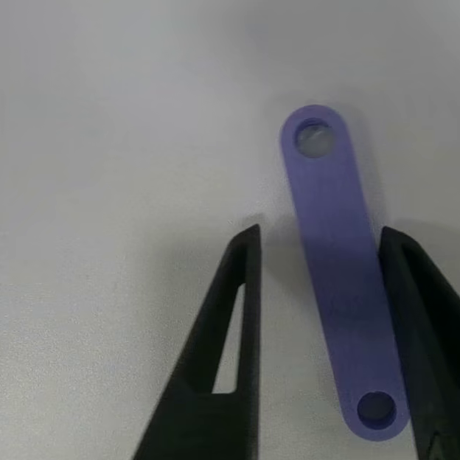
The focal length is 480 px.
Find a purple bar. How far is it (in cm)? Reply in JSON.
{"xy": [339, 244], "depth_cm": 12.2}
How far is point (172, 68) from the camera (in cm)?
13.3
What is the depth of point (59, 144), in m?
0.136
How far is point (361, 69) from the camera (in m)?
0.129
